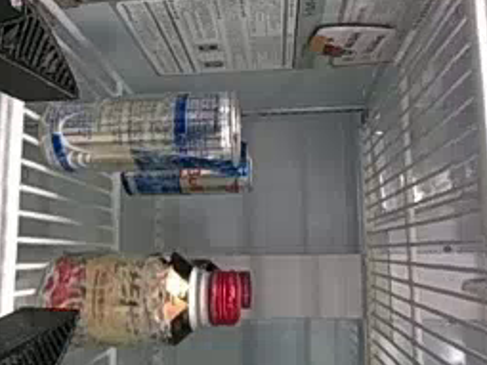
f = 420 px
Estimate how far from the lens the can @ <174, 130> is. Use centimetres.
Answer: 26.9cm.
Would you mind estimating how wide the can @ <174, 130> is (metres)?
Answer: 0.049m.
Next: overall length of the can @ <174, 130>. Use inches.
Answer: 5.2in.
